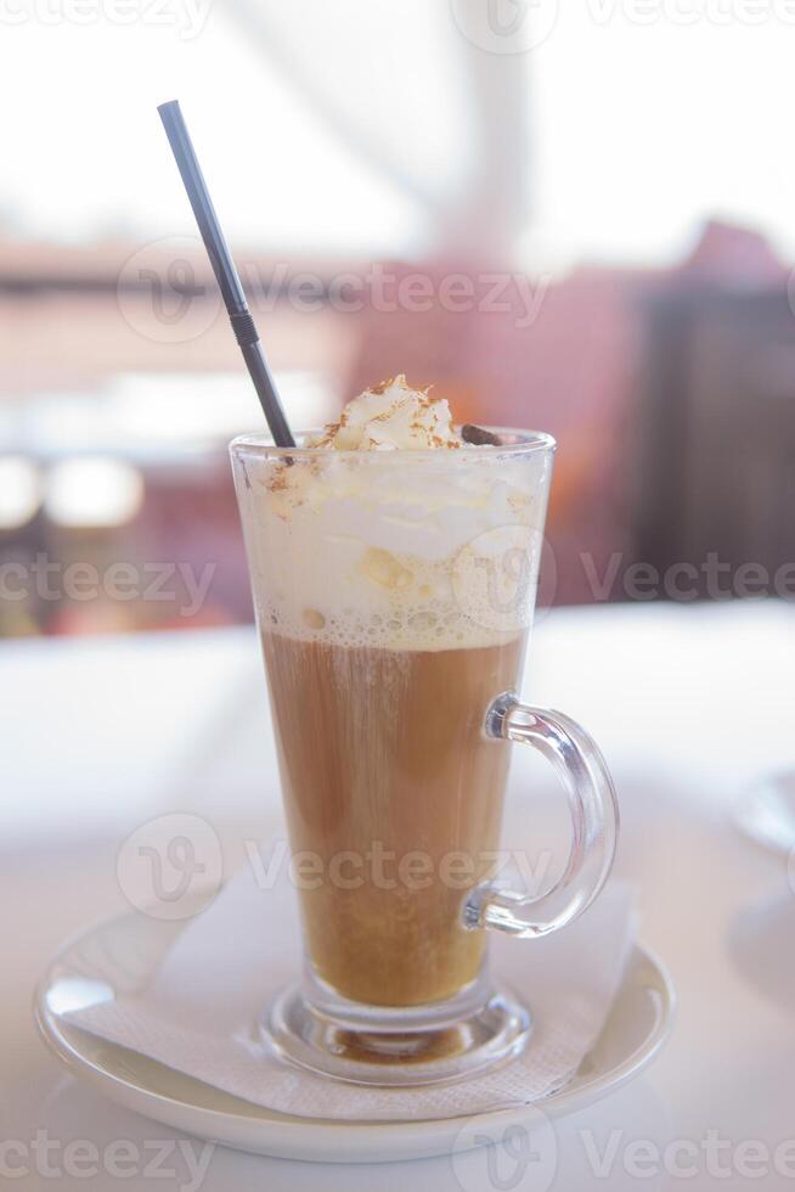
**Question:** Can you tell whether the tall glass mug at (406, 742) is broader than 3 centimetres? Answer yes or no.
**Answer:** Yes

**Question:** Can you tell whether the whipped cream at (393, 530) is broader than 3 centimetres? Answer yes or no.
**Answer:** Yes

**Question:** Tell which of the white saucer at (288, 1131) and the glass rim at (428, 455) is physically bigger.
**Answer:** The white saucer

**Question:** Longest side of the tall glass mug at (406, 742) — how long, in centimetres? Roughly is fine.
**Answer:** 15 centimetres

